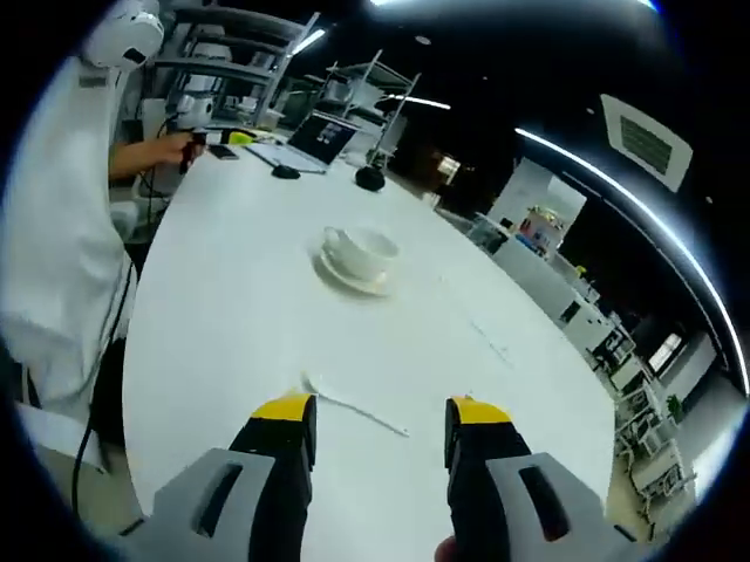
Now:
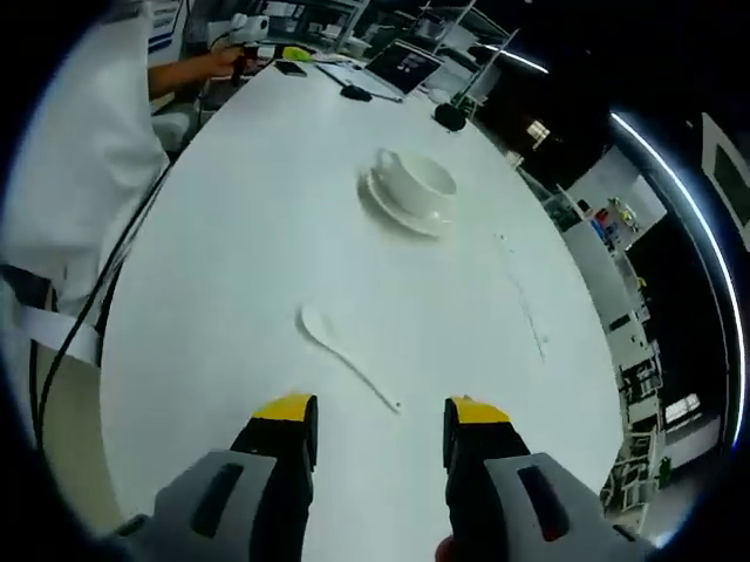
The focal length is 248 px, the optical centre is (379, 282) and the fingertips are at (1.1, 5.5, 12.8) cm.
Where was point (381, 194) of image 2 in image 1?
[334, 267]
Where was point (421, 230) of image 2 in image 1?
[374, 290]
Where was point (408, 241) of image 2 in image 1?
[365, 302]
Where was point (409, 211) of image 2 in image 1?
[360, 276]
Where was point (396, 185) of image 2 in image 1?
[346, 257]
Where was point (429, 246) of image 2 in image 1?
[384, 303]
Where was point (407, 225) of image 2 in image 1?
[361, 289]
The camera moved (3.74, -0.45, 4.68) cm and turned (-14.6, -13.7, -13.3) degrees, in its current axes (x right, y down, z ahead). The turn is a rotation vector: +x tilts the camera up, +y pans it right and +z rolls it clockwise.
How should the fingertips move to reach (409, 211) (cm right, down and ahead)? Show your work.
Same point in image 1: (360, 276)
Lens distortion: small
With the camera's turn undone = (360, 276) rotated by (14.6, 13.7, 13.3) degrees = (430, 213)
Shift in x = 430 - 409 = 21 px
Pixels from centre = 430 - 379 = 51 px
Depth = (focal length * move right - pixels from centre * move ahead) / shift = (248 * 3.74 - 51 * 4.68) / 21 = (927.52 - 238.68) / 21 = 688.84 / 21 = 32.8 cm
Right of the camera: about 4.1 cm
Down from the camera: about -9.8 cm
From the fingertips = (right, down, depth) - fingertips = (4.1, -9.8, 32.8) - (1.1, 5.5, 12.8) = (3.0, -15.3, 20.0) cm
Between the fingers? no
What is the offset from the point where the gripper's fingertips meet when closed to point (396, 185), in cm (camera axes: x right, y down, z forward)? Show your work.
Same point in image 1: (346, 257)
Lens distortion: small
With the camera's turn undone = (346, 257) rotated by (14.6, 13.7, 13.3) degrees = (420, 190)
Shift in x = 420 - 396 = 24 px
Pixels from centre = 420 - 379 = 41 px
Depth = (focal length * move right - pixels from centre * move ahead) / shift = (248 * 3.74 - 41 * 4.68) / 24 = (927.52 - 191.88) / 24 = 735.64 / 24 = 30.7 cm
Right of the camera: about 2.3 cm
Down from the camera: about -12.7 cm
From the fingertips = (right, down, depth) - fingertips = (2.3, -12.7, 30.7) - (1.1, 5.5, 12.8) = (1.2, -18.2, 17.9) cm
Between the fingers? no
